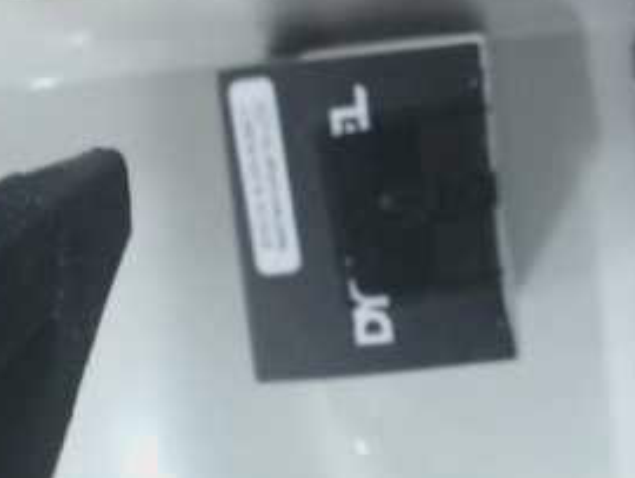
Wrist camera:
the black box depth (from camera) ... 26.5 cm
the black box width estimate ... 4.5 cm
